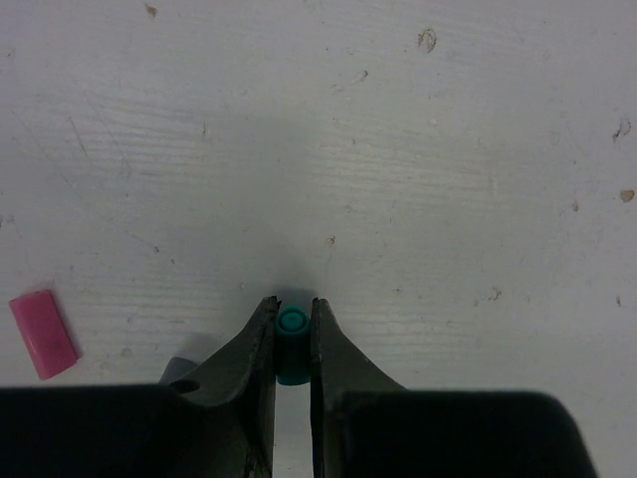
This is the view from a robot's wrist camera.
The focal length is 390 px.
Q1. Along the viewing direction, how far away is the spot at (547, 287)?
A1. 165 millimetres

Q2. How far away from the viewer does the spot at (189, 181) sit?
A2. 141 millimetres

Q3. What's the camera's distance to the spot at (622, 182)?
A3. 161 millimetres

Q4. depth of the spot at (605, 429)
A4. 182 millimetres

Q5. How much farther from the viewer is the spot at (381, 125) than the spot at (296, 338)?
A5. 26 millimetres

